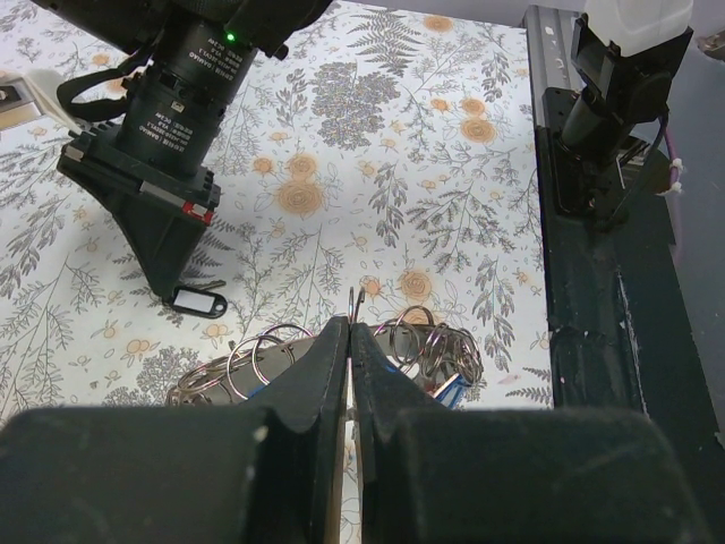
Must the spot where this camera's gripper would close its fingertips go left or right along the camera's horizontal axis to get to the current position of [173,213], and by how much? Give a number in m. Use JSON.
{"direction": "left", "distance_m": 0.122}

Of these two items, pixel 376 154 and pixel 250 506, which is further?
pixel 376 154

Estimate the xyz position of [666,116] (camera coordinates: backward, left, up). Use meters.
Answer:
(-0.404, -0.288, 0.147)

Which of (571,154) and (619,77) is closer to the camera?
(619,77)

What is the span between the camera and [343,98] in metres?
0.511

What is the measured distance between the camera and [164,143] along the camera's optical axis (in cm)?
28.9

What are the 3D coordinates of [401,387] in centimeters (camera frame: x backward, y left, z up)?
(-8.9, -1.0, -2.2)

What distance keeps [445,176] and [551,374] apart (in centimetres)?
21.8

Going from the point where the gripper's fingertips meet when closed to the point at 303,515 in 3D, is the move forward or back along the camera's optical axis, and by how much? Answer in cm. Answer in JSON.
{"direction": "back", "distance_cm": 9.6}

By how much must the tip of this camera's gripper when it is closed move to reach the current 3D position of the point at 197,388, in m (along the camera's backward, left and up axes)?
(-0.175, 0.113, -0.064)

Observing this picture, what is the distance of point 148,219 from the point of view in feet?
1.037

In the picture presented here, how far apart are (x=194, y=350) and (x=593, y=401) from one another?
1.016 ft

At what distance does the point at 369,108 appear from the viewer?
0.505m

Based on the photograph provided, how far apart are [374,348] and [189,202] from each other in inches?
9.07

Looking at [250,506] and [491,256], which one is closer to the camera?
[250,506]

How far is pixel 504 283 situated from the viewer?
391 millimetres

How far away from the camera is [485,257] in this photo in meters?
0.404

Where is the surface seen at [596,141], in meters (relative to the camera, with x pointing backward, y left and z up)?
(-0.446, -0.246, 0.137)

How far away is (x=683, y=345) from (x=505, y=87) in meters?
0.349

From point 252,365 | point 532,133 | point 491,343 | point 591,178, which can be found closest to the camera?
point 252,365

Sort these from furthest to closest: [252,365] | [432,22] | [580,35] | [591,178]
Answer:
[432,22], [591,178], [580,35], [252,365]

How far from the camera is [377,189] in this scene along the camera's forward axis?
440mm

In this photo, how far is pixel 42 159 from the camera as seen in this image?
435mm

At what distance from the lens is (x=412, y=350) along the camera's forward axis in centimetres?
35.7

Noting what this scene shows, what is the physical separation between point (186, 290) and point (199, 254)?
3.9cm

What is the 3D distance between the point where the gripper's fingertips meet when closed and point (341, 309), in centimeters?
22.1

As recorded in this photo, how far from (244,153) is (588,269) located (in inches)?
13.88
